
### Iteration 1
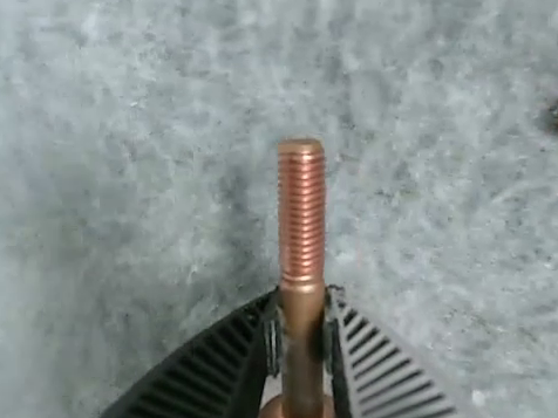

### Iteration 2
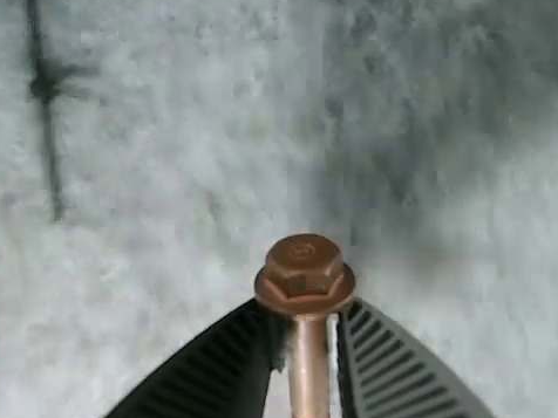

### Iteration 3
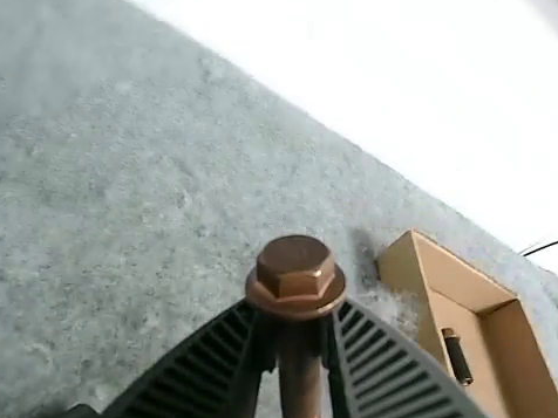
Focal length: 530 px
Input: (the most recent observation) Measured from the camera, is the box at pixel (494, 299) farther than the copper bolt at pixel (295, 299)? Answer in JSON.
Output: {"value": true}
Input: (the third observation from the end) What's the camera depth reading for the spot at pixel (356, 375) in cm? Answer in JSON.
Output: {"value_cm": 9}
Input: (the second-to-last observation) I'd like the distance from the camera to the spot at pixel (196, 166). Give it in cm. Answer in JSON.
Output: {"value_cm": 13}
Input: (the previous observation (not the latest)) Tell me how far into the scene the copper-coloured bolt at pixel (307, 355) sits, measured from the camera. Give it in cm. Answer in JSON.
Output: {"value_cm": 12}
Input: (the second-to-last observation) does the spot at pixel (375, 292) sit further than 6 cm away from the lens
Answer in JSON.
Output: {"value": true}
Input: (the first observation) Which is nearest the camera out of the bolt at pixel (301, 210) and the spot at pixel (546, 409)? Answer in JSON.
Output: {"value": "bolt at pixel (301, 210)"}
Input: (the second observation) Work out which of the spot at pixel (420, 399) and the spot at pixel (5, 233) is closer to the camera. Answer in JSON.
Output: {"value": "spot at pixel (420, 399)"}
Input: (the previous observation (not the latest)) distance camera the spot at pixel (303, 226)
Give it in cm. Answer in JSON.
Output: {"value_cm": 14}
